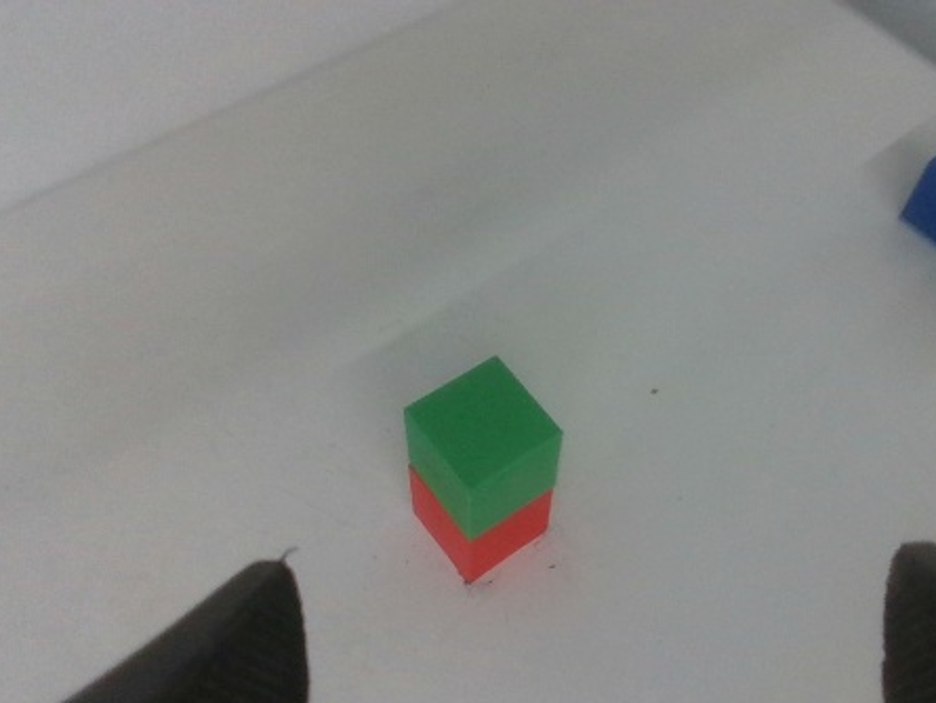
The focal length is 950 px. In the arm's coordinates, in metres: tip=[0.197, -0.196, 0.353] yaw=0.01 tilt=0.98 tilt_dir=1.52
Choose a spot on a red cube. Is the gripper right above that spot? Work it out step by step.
Red cube: pixel (493, 533)
Where the gripper would land: below the picture
Offset right in the picture ≈ -0.014 m
Offset up in the picture ≈ 0.149 m
Picture right, in the arm's axes = (cos(yaw), sin(yaw)) = (cos(0.01), sin(0.01)) = (1.000, 0.010)
Picture up, in the arm's axes = (-sin(yaw), cos(yaw)) = (-0.010, 1.000)
Move = offset right * picture right + offset up * picture up = -0.014 * (1.000, 0.010) + 0.149 * (-0.010, 1.000) = (-0.015, 0.149) m
Goal = tip + move = (0.197, -0.196) + (-0.015, 0.149) = (0.182, -0.047) m
Distance to move = sqrt((-0.015)^2 + 0.149^2) = 0.150 m
Lined up (within 0.02 m)? 0.150 >= 0.02, so no
